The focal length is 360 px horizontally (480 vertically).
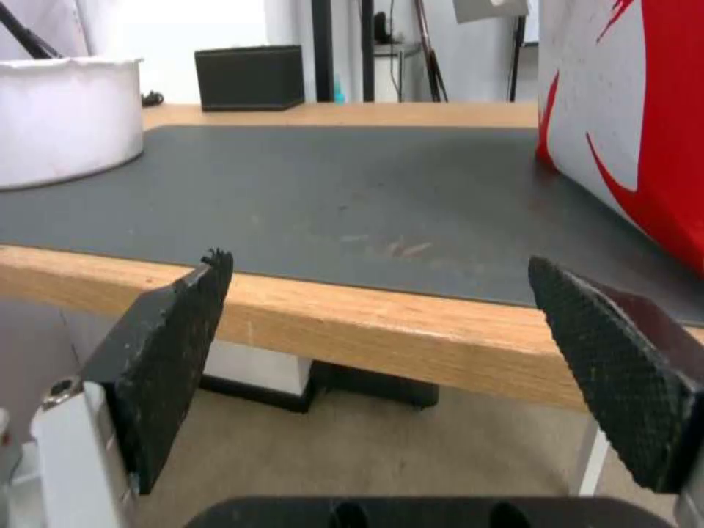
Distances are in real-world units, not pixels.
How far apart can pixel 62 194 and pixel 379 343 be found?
38.3 centimetres

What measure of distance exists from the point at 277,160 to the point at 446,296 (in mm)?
299

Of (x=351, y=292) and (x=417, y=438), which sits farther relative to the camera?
(x=417, y=438)

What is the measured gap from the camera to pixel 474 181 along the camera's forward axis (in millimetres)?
339

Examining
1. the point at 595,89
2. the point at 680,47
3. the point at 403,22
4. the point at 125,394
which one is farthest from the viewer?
the point at 403,22

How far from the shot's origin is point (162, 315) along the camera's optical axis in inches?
3.44

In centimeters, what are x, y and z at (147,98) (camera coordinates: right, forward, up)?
(-53.0, 91.8, 31.8)

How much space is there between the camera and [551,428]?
1161 mm

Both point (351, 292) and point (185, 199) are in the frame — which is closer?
point (351, 292)

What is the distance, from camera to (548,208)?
11.13 inches

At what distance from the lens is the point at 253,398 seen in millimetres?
1298

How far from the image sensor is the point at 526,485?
1.027 m

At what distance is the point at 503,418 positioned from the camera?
1202 mm

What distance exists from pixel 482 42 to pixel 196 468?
2735 mm

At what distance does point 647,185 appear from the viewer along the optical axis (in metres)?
0.195

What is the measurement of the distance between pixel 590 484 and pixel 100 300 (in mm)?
1128

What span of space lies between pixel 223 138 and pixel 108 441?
0.534 metres

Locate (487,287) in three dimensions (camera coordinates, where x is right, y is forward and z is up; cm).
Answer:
(7.5, 20.0, -1.0)

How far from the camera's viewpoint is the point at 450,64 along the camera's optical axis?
2.775 m

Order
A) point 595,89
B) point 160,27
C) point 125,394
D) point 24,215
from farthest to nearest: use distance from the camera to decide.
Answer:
point 160,27 > point 24,215 > point 595,89 > point 125,394

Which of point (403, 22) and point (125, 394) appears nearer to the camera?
point (125, 394)

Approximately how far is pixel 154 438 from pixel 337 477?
3.569ft

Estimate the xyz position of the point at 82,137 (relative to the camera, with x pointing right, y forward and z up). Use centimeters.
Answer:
(-29.7, 39.0, 10.3)
